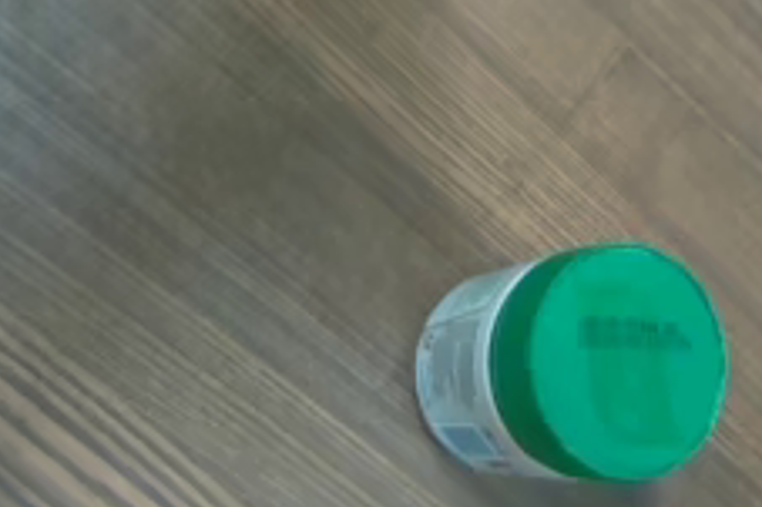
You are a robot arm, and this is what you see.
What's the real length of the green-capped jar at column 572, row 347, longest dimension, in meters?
0.098 m or so.
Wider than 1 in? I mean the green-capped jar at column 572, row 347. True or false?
True.
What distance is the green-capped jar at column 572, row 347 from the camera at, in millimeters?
Approximately 295 mm.
